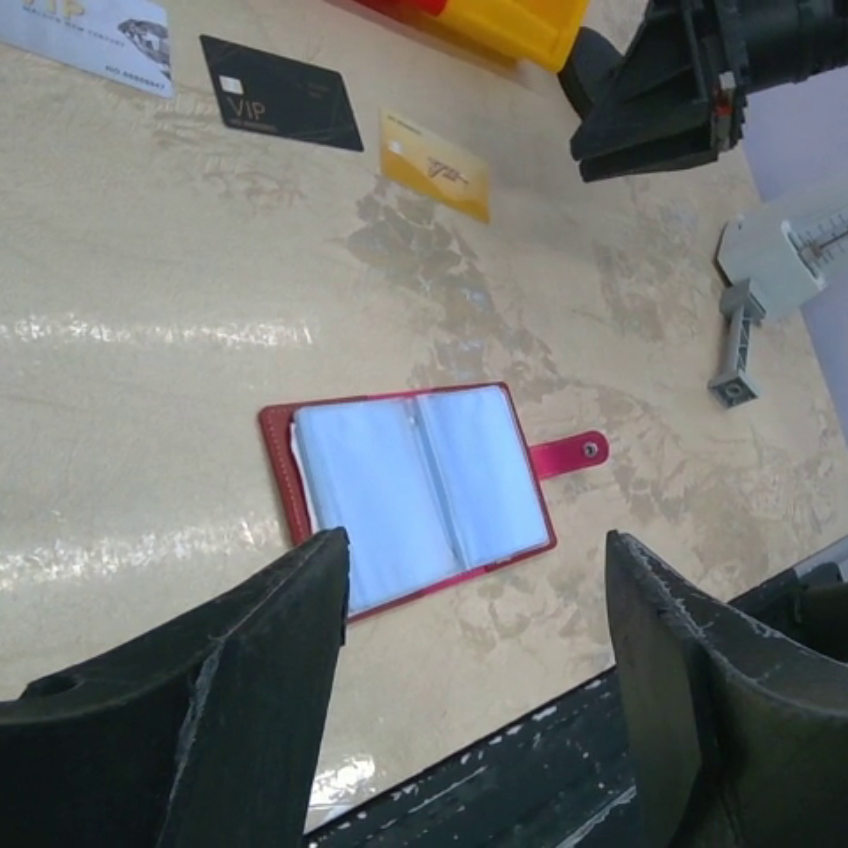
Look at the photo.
Suppose a caption reads 'the silvery-grey VIP credit card @ x=115, y=39 appears on the right side of the gold-tan card @ x=421, y=159'. Is the caption correct?
no
For a viewer looking at a mirror reflection of this photo, which item sits on the left-hand side, the gold-tan card @ x=421, y=159 or the black card @ x=272, y=96?
the gold-tan card
If a text caption were centered exactly between the black card @ x=272, y=96 and the silvery-grey VIP credit card @ x=115, y=39, on which side of the caption would the black card @ x=272, y=96 be: right or left?
right
